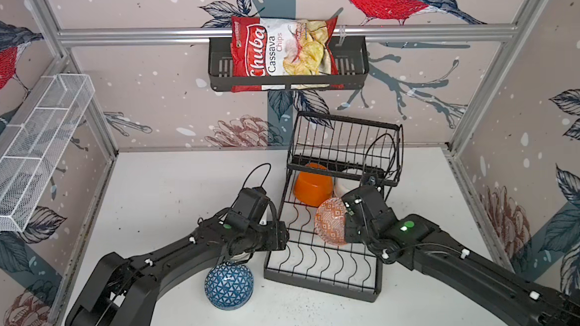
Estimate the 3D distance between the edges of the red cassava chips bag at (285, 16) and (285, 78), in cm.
14.3
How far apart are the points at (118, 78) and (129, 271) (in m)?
0.759
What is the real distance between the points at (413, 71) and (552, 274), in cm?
63.5
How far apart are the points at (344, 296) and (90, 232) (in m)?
0.752
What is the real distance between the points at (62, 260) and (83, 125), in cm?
40.9
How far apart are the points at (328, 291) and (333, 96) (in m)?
0.597
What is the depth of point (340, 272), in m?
0.919
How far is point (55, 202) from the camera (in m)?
0.971
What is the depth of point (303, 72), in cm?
90.3
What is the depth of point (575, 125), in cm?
77.3
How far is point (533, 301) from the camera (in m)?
0.449
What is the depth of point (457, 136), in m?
1.221
